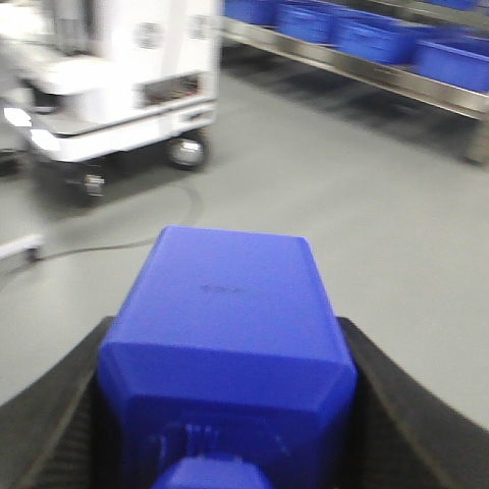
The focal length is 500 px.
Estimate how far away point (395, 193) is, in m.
2.237
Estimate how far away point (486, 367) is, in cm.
143.1
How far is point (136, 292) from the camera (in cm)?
11.1
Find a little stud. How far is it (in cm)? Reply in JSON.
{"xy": [199, 474], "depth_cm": 7.8}
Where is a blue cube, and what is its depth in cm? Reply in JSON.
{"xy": [226, 295], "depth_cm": 11.1}
